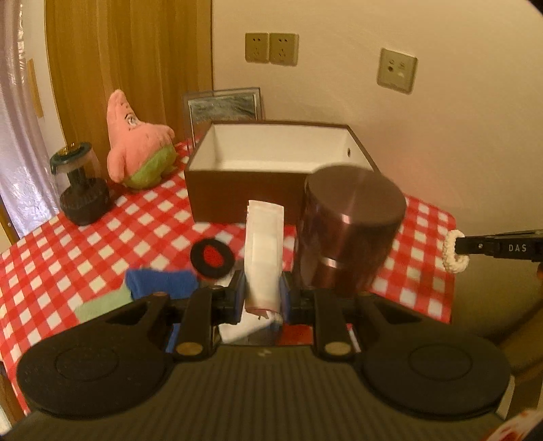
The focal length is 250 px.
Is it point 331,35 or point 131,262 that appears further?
point 331,35

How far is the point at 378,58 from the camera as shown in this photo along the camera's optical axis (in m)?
0.438

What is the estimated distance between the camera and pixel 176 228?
45.7 cm

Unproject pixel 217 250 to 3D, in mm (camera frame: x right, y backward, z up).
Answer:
(-75, -409, -58)

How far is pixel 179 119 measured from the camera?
0.702 m

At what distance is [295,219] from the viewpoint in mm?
459

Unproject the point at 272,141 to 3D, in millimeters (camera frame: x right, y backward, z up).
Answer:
(21, -604, 181)

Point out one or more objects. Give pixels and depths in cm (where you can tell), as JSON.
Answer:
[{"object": "pink starfish plush", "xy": [136, 153], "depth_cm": 48.2}, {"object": "blue towel", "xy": [160, 282], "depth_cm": 29.6}, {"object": "tall brown metal canister", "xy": [346, 231], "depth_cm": 20.6}, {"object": "dark glass jar", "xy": [80, 190]}, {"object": "checked tablecloth", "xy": [102, 244], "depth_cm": 41.5}, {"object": "open brown box", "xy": [238, 193], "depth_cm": 42.1}]

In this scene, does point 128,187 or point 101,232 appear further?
point 128,187

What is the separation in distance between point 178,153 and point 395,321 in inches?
27.58

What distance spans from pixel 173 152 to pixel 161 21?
370 millimetres

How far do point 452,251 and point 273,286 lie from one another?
0.205 meters

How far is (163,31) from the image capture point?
1.655 ft

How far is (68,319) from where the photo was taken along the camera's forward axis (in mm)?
285

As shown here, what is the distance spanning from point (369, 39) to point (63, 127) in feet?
2.326

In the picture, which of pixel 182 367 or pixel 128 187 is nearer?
pixel 182 367

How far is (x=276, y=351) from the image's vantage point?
0.060m

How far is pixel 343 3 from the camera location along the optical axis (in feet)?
1.313
